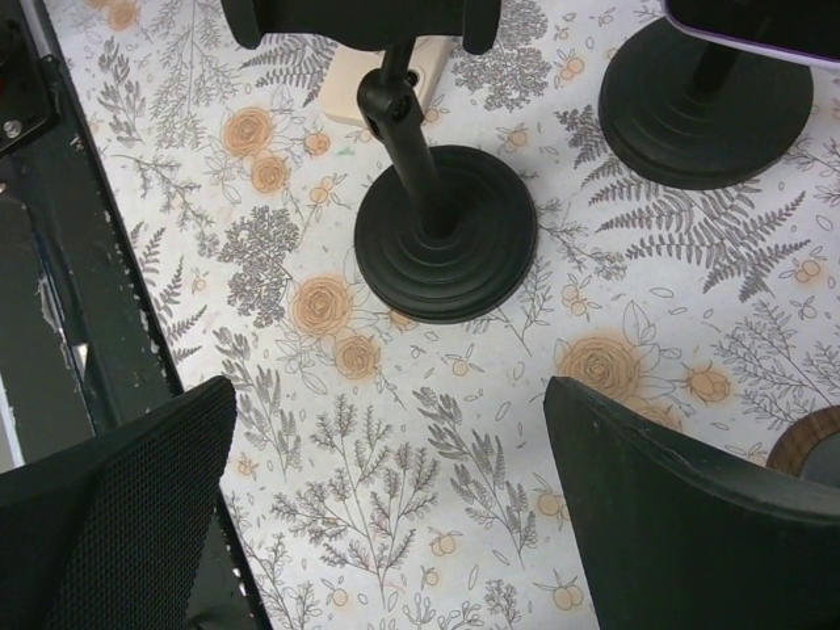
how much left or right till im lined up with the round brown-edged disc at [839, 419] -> Right 22.2cm
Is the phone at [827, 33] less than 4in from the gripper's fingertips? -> Nope
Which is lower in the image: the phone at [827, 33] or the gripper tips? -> The gripper tips
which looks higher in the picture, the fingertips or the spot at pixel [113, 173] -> The spot at pixel [113, 173]
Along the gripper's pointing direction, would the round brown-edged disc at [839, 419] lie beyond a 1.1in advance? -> Yep
